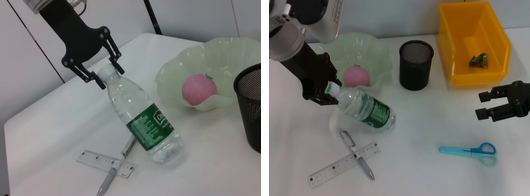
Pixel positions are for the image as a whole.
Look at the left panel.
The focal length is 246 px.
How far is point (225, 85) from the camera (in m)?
0.50
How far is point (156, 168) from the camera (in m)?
0.41
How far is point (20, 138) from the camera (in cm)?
68.0
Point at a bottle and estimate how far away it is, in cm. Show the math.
Position in the image: (143, 124)
Opposite edges: (103, 67), (172, 156)
Apparent span = sqrt((172 - 103)^2 + (156 - 67)^2) = 113 px
Physical span: about 17.5 cm
Depth = focal length * physical span / apparent span = 246 * 17.5 / 113 = 38.1 cm
